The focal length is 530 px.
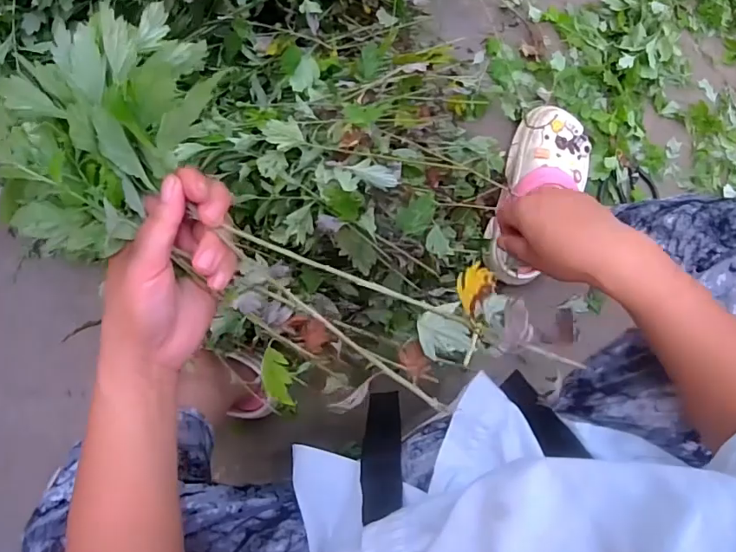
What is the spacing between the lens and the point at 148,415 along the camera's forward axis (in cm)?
28.2

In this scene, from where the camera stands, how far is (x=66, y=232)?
26.1cm

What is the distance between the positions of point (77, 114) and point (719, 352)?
0.419m

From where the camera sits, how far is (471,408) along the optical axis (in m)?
0.366

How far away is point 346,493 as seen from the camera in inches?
15.77

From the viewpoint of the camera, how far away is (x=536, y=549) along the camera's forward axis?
20.3cm

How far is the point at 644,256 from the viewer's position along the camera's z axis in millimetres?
340

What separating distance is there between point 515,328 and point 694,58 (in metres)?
0.783

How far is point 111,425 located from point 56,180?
0.139 m

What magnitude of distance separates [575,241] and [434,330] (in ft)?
0.459

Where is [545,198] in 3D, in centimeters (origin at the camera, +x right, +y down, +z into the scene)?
(13.5, -6.0, 38.7)

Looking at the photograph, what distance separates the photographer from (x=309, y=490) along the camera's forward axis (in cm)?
41.1

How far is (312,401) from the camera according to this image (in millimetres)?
810

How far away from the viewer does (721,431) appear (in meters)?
0.314

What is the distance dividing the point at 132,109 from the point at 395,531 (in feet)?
0.873

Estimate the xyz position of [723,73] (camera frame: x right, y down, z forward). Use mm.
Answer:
(631, -366, 742)

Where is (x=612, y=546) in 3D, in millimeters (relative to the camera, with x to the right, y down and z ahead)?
(104, 117, 189)

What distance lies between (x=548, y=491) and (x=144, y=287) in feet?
0.749
